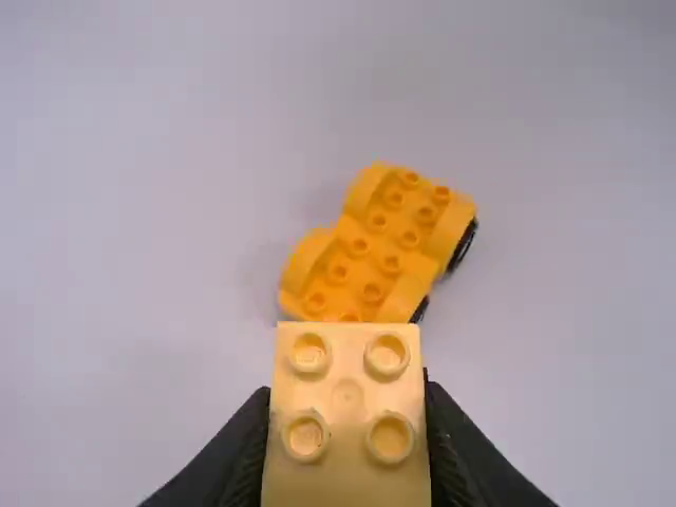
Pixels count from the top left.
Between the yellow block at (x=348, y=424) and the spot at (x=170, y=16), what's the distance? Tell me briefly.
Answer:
Estimated: 14.0 inches.
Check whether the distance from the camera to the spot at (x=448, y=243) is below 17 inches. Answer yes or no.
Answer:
yes
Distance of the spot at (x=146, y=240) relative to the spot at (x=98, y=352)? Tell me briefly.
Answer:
Around 2.3 inches.
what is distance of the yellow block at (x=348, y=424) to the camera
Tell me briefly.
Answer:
About 3.2 inches.
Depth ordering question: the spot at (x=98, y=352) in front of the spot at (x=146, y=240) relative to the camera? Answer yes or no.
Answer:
yes
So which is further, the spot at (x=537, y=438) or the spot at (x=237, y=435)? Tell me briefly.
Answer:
The farther one is the spot at (x=537, y=438).
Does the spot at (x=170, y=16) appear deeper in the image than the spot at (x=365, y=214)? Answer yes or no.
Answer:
yes
